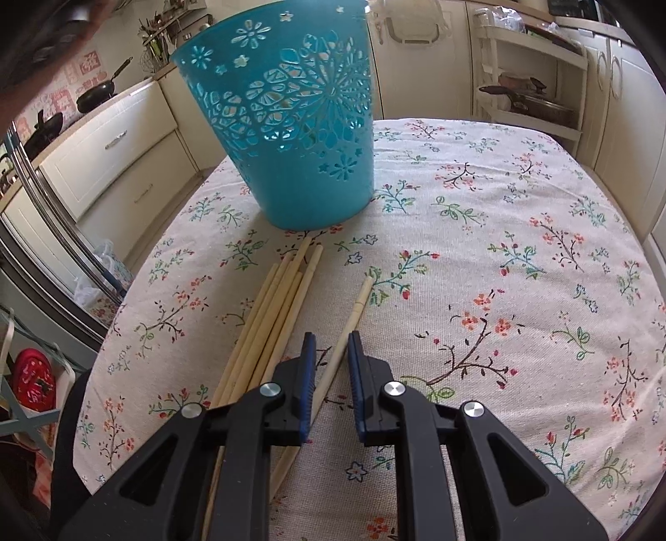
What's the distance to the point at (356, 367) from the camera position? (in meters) 0.094
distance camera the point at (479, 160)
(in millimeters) 210
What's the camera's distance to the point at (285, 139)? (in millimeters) 127
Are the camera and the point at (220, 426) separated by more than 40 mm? Yes
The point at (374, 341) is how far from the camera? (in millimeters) 127
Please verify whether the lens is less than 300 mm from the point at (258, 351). Yes
